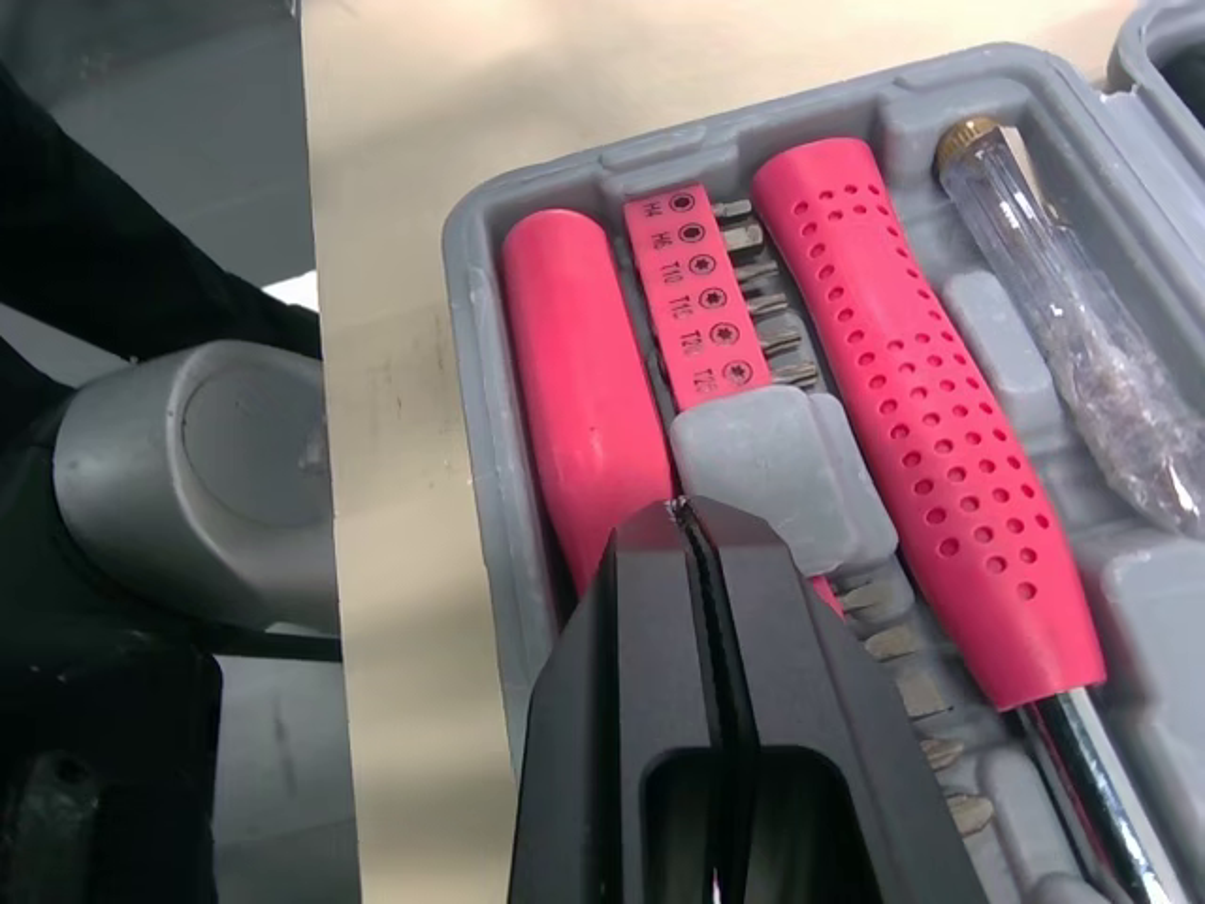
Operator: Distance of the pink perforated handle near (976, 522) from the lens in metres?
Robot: around 0.107 m
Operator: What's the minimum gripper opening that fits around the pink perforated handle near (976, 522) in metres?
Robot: around 0.022 m
